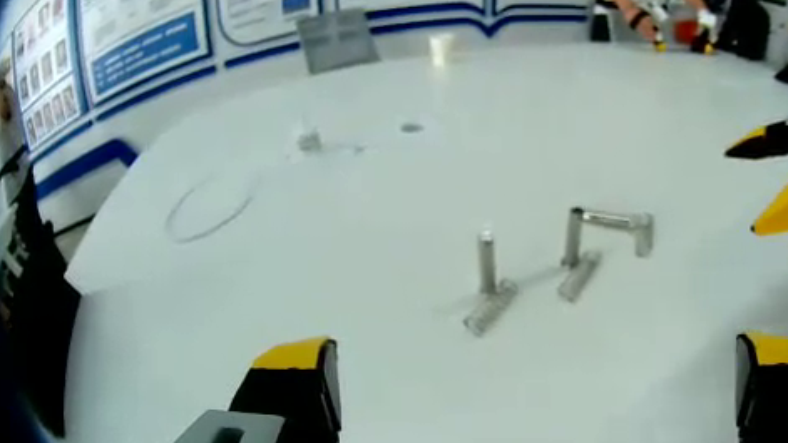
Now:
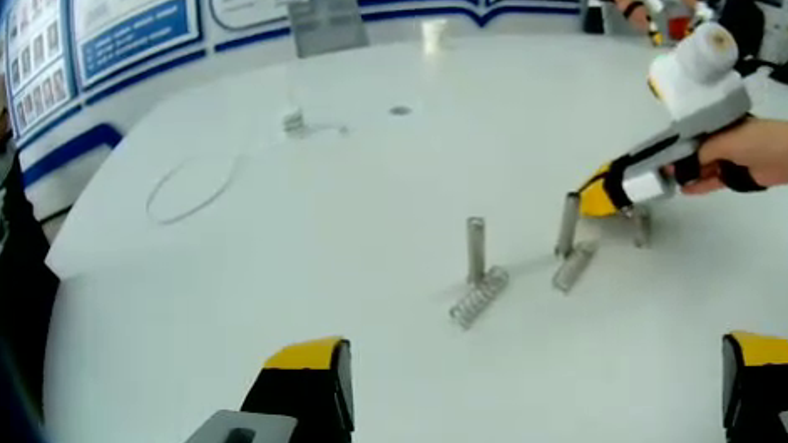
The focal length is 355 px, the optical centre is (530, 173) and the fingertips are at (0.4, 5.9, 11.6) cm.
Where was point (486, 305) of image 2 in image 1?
[497, 315]
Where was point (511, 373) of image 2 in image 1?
[520, 378]
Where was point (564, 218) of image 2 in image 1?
[569, 231]
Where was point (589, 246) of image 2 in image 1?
[594, 256]
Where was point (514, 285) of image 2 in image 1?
[523, 295]
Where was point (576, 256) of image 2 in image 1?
[581, 266]
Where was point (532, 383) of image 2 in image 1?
[541, 386]
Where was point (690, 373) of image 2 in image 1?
[695, 374]
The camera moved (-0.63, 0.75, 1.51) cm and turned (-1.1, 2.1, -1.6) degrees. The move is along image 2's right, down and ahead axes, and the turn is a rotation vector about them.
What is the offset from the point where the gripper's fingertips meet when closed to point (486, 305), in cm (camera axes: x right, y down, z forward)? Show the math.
In image 1: (497, 315)
Lens distortion: small
With the camera's turn undone = (497, 315) rotated by (1.1, -2.1, 1.6) degrees = (480, 307)
Disparity in x = 480 - 486 = -6 px, too small to triangulate
Estimated depth ≈ 23.5 cm
Right of the camera ≈ -3.1 cm
Down from the camera ≈ 9.2 cm
Offset = (right, down, depth) - fingertips = (-3.1, 9.2, 23.5) - (0.4, 5.9, 11.6) = (-3.5, 3.3, 11.9) cm
Between the fingers? no
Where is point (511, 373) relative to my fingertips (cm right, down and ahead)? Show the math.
In image 1: (520, 378)
Lens distortion: too large to triangulate
Estimated depth ≈ 19.2 cm
Right of the camera ≈ -1.2 cm
Down from the camera ≈ 12.2 cm
Offset = (right, down, depth) - fingertips = (-1.2, 12.2, 19.2) - (0.4, 5.9, 11.6) = (-1.6, 6.3, 7.6) cm
Between the fingers? no
